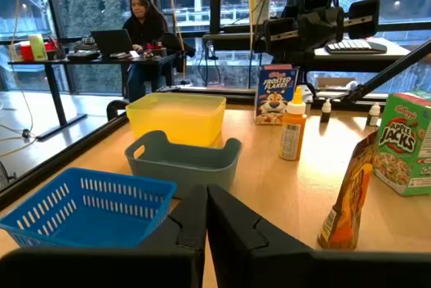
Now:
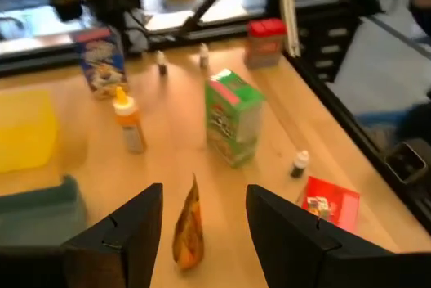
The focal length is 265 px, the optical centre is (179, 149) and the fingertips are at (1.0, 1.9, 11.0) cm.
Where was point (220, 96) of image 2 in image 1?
[407, 102]
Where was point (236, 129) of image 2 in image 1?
[422, 137]
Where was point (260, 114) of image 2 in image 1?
out of view
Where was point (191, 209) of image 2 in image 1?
[361, 168]
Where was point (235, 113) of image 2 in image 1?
[426, 114]
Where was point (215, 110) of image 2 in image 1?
[394, 125]
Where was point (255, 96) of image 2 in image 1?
out of view
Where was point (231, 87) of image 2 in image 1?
[421, 96]
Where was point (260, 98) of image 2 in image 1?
out of view
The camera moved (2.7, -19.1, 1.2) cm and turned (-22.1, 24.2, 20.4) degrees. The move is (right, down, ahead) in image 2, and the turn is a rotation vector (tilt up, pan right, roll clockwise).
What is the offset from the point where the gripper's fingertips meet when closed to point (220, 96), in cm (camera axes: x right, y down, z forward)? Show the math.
Same point in image 1: (407, 102)
Lens distortion: small
Without the rotation = (407, 102) rotated by (22.1, -24.2, -20.4) degrees = (238, -51)
Shift in y = -51 − 96 = -147 px
Pixels from centre = -51 − 149 = -200 px
Depth = (focal length × move down − pixels from centre × move ahead) / shift = (265 × (-19.1) − (-200) × 1.2) / (-147) = (-5061.5 − (-240)) / (-147) = -4821.5 / (-147) = 32.8 cm
Right of the camera = (x − centre x) × depth / focal length = (220 − 179) × 32.8 / 265 = 5.1 cm
Down from the camera = (y − centre y) × depth / focal length = (96 − 149) × 32.8 / 265 = -6.6 cm
Offset = (right, down, depth) − fingertips = (5.1, -6.6, 32.8) − (1.0, 1.9, 11.0) = (4.1, -8.5, 21.8) cm
Would the fingertips close on that exact spot? no
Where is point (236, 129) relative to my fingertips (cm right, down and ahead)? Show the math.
Same point in image 1: (422, 137)
Lens distortion: small
Without the rotation = (422, 137) rotated by (22.1, -24.2, -20.4) degrees = (253, -16)
Shift in y = -16 − 129 = -145 px
Pixels from centre = -16 − 149 = -165 px
Depth = (focal length × move down − pixels from centre × move ahead) / shift = (265 × (-19.1) − (-165) × 1.2) / (-145) = (-5061.5 − (-198)) / (-145) = -4863.5 / (-145) = 33.5 cm
Right of the camera = (x − centre x) × depth / focal length = (236 − 179) × 33.5 / 265 = 7.2 cm
Down from the camera = (y − centre y) × depth / focal length = (129 − 149) × 33.5 / 265 = -2.5 cm
Offset = (right, down, depth) − fingertips = (7.2, -2.5, 33.5) − (1.0, 1.9, 11.0) = (6.2, -4.4, 22.5) cm
Would the fingertips close on that exact spot? no
